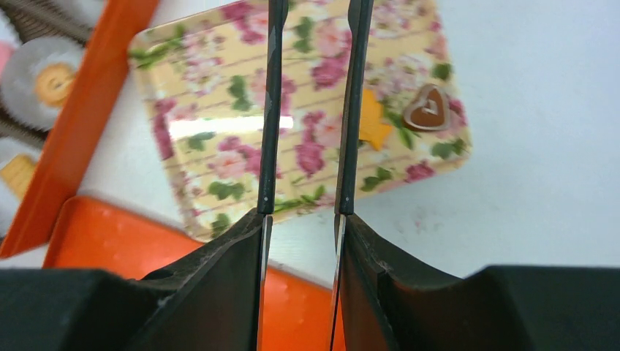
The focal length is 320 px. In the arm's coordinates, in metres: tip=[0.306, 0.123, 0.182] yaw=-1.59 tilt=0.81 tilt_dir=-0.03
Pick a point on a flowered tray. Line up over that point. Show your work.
Flowered tray: pixel (199, 56)
Going straight down, the gripper lands at: (301, 182)
Gap right in the image ≈ -0.102 m
Gap up in the image ≈ 0.127 m
Image right, in the arm's axes = (cos(yaw), sin(yaw)) = (cos(-1.59), sin(-1.59)) = (-0.019, -1.000)
Image up, in the arm's axes = (-sin(yaw), cos(yaw)) = (1.000, -0.019)
Move = gap right · image right + gap up · image up = -0.102 · (-0.019, -1.000) + 0.127 · (1.000, -0.019) = (0.129, 0.100) m
Goal = tip + move = (0.306, 0.123) + (0.129, 0.100) = (0.435, 0.223) m
Distance to move = √(0.129² + 0.100²) = 0.163 m
Lined up to begin with (within 0.02 m)? 0.163 ≥ 0.02, so no
